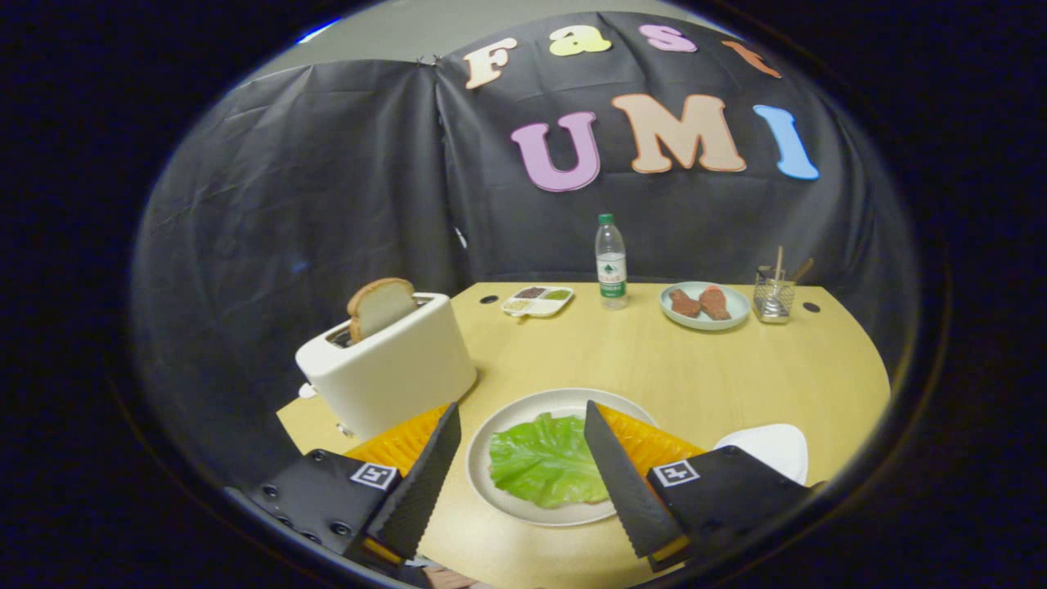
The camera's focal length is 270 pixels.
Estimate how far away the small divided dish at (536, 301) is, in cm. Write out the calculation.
Physical size ≈ 16.7 cm
Edge pixels: (505, 301), (568, 301)
Size in pixels = 568 − 505 = 63 px
Distance = focal length × physical size / size in pixels = 270 × 16.7 / 63 = 71.6 cm
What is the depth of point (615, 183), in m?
0.760
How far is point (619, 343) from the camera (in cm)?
46.5
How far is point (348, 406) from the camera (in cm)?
21.3
